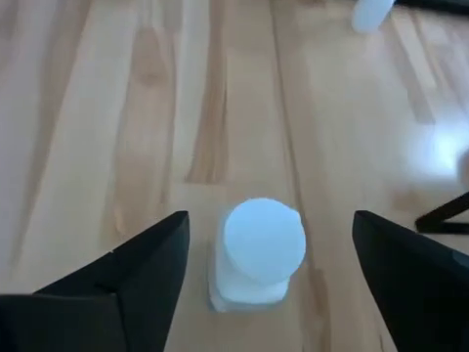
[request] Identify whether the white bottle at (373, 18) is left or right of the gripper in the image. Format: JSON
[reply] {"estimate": "right"}
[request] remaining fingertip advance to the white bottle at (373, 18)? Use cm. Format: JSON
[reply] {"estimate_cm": 32.0}
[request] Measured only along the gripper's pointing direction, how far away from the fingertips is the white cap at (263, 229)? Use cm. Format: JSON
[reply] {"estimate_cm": 3.4}
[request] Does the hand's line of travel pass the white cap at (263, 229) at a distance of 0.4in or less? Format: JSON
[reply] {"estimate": false}
